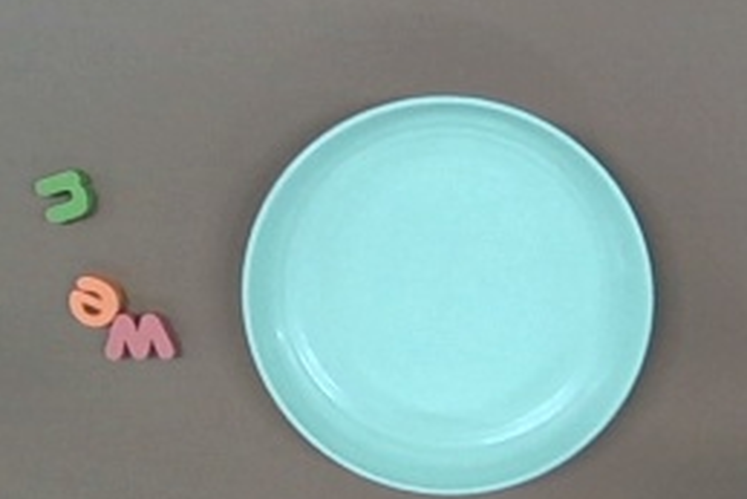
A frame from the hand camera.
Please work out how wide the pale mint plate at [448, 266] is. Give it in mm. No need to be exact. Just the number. 200
